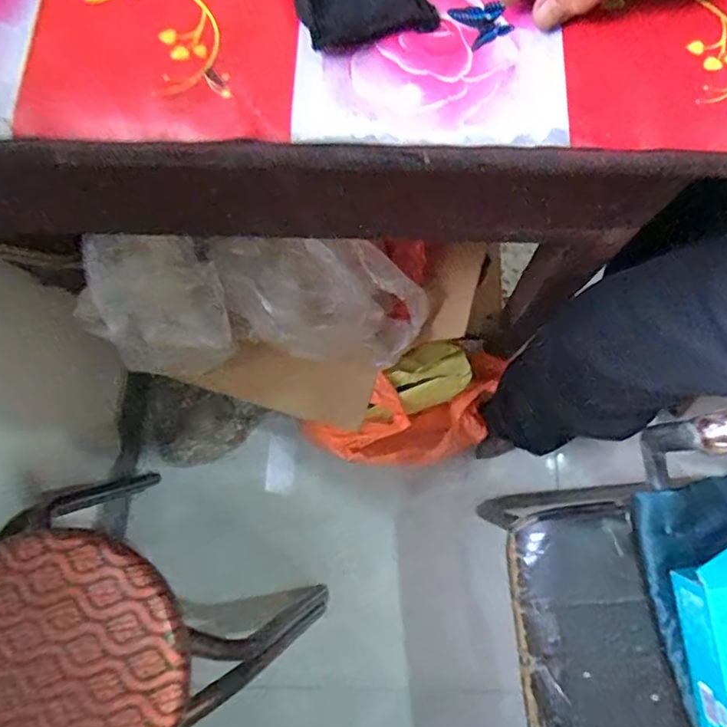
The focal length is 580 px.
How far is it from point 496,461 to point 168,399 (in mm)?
614

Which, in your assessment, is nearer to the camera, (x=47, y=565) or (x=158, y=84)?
(x=158, y=84)

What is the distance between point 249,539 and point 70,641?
49.2 cm

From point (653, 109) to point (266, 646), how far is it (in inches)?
29.29

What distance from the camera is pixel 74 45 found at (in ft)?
1.05

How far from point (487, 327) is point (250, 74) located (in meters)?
0.65

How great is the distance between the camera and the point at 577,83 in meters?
0.29

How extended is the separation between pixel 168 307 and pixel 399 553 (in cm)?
68.0

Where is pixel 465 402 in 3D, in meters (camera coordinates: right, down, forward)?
(0.169, 0.060, 0.941)

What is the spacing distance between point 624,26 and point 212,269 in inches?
21.86

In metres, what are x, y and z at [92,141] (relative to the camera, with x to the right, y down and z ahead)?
(-0.143, -0.119, 0.309)

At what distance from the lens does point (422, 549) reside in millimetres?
1132

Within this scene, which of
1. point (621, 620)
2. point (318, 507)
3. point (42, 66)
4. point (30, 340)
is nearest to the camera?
point (42, 66)

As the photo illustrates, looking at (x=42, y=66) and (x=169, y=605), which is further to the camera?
(x=169, y=605)

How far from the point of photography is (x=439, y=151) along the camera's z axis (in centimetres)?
29.8

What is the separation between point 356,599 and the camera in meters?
1.12

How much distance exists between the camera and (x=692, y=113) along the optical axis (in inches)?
11.18

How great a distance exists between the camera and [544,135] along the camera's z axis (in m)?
0.29

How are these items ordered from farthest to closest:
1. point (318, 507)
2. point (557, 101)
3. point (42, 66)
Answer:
point (318, 507) → point (42, 66) → point (557, 101)

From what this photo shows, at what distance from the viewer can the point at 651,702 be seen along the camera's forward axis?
2.071 feet

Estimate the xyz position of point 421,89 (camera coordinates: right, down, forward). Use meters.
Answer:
(0.032, -0.150, 0.298)

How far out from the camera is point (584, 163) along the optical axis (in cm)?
29.8
